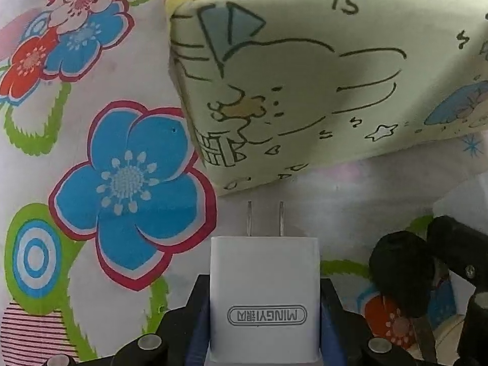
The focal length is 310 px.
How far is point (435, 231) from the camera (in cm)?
11.6
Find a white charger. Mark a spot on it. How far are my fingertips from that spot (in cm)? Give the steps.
Where the fingertips would meet: at (260, 285), depth ≈ 13.1 cm
White charger: at (264, 281), depth ≈ 10.3 cm
Ahead = object depth − fingertip depth = 10.3 − 13.1 = -2.8 cm
Right of the fingertips ≈ 0.1 cm
Down from the fingertips ≈ -0.9 cm
Distance = √(ahead² + right² + down²) = √((-2.8)² + 0.1² + (-0.9)²) = 2.9 cm
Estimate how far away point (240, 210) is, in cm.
13.4
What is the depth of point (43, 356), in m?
0.11
